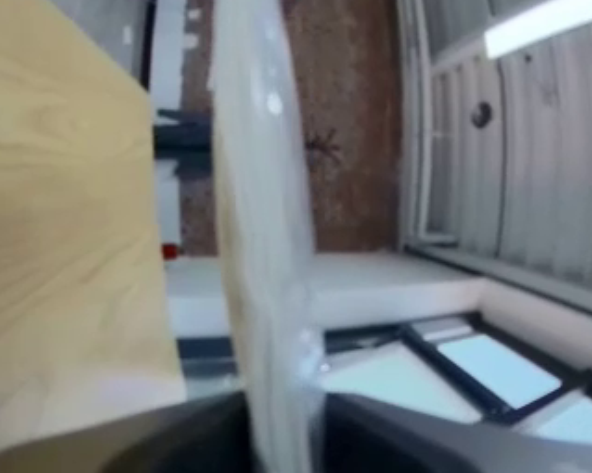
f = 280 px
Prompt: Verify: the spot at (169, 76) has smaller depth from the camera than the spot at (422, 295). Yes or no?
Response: no

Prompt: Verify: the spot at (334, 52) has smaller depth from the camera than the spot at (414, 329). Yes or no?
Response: no

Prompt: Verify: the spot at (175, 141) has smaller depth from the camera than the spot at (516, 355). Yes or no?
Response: no

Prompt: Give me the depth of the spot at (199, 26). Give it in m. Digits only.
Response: 2.25

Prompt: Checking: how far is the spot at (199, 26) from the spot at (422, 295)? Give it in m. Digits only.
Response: 3.01

